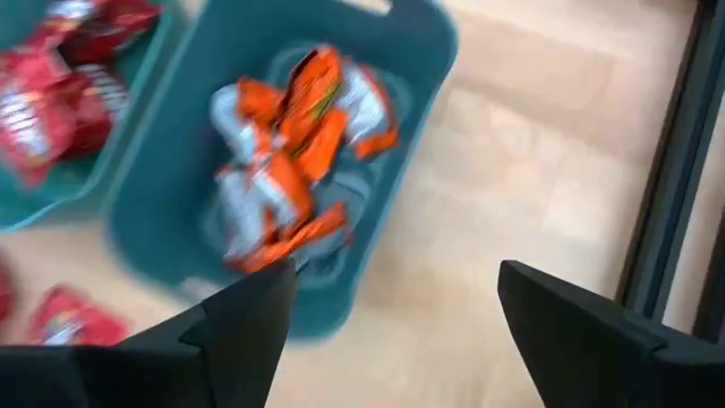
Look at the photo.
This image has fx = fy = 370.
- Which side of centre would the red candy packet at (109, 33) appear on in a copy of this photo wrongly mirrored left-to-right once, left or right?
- Right.
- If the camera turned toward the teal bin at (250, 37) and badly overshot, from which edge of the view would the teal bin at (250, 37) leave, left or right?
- Right.
